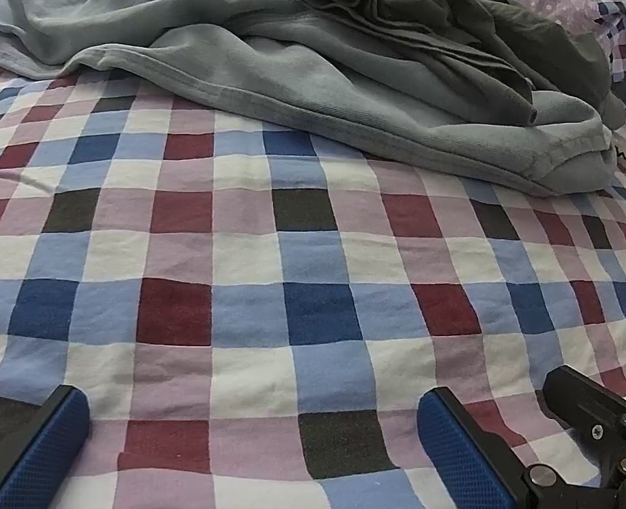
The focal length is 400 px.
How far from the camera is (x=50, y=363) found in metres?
0.100

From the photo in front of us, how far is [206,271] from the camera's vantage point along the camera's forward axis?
0.135 metres

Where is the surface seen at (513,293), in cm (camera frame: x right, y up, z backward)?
(8.9, -1.5, -15.9)

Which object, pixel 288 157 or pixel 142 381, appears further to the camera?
pixel 288 157

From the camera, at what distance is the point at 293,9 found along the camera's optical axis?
237mm

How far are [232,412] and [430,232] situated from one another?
0.112 m

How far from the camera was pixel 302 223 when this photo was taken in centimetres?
15.9

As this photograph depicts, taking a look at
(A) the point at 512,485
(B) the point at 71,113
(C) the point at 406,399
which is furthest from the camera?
(B) the point at 71,113

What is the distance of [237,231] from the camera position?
150 mm

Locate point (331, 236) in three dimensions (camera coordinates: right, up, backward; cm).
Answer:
(0.7, 0.7, -15.7)

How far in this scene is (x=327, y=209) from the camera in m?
0.166

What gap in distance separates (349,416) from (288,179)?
0.106 m

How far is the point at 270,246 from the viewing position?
14.8cm

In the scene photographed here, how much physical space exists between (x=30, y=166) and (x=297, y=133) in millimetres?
140

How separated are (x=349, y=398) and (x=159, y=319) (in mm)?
64

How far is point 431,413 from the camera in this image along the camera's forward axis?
0.346 ft

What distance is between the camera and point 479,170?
0.195m

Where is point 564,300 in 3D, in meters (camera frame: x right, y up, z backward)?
(0.123, -0.019, -0.165)

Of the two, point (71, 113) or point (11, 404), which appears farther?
point (71, 113)

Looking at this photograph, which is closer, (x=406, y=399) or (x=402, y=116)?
(x=406, y=399)

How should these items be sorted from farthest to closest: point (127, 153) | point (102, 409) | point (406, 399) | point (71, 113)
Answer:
point (71, 113) > point (127, 153) > point (406, 399) > point (102, 409)

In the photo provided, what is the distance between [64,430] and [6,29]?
0.382 m
